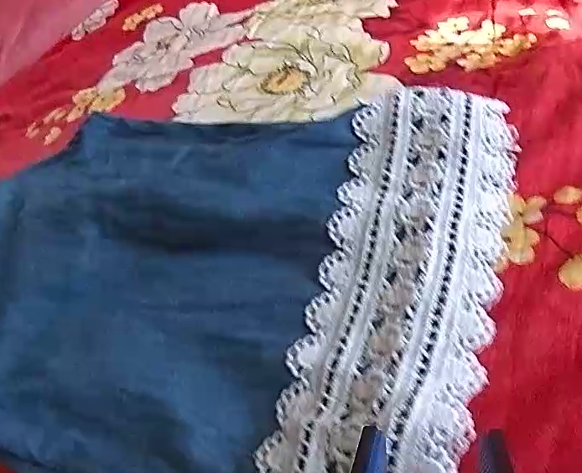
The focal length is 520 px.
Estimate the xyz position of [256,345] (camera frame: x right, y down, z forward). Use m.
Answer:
(-0.014, 0.042, 0.201)

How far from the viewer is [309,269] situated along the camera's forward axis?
0.214 metres

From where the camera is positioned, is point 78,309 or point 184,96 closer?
point 78,309

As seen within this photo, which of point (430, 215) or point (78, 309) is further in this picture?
point (78, 309)

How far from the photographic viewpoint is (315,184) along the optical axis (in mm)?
238

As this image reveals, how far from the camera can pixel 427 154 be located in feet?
0.708

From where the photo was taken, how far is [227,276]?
0.228 meters

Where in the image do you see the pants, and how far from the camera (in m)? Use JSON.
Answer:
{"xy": [118, 304], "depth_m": 0.244}

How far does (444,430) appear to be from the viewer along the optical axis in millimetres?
146

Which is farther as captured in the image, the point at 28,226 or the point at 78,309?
the point at 28,226

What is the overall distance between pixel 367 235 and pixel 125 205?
147mm

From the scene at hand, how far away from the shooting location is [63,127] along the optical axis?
0.447 metres

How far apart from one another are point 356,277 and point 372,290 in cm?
1.0

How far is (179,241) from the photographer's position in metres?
0.256

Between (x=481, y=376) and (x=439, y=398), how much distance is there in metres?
0.018

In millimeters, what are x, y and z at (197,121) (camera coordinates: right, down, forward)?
(-68, -81, 353)

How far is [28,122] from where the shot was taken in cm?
51.3

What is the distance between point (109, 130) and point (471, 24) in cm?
28.0
